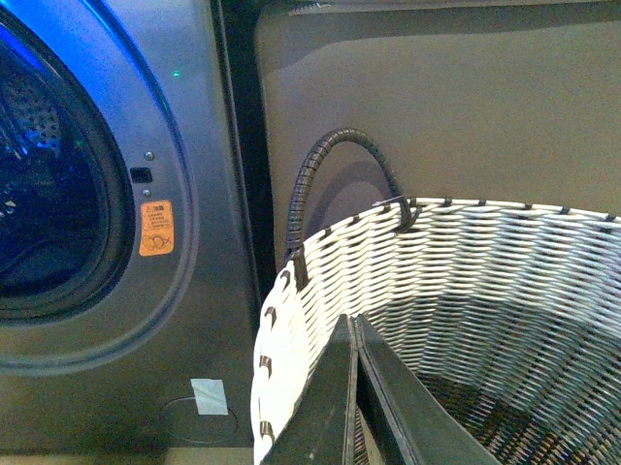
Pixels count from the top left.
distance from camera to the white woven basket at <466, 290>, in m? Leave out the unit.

0.433

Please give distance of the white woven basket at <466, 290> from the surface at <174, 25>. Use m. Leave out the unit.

0.384

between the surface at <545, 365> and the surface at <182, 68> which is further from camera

surface at <545, 365>

